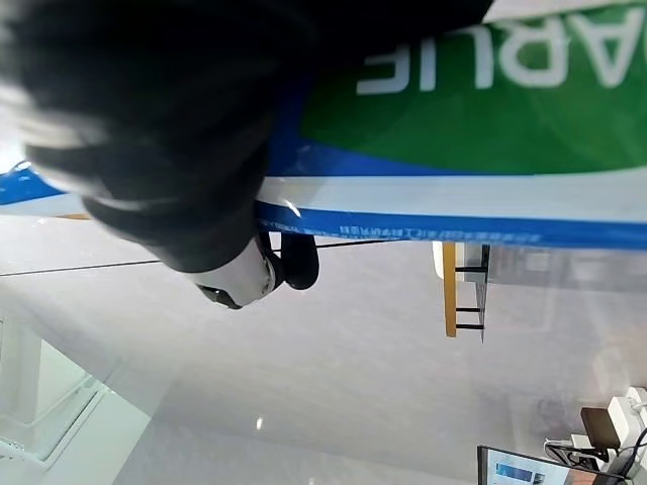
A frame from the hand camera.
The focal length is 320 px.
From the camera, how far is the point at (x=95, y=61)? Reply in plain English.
0.048m from the camera.
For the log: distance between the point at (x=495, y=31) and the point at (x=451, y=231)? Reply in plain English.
The distance is about 0.046m.
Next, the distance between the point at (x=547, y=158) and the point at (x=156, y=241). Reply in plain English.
It's about 0.094m.
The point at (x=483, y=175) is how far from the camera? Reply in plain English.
It's roughly 0.072m from the lens.
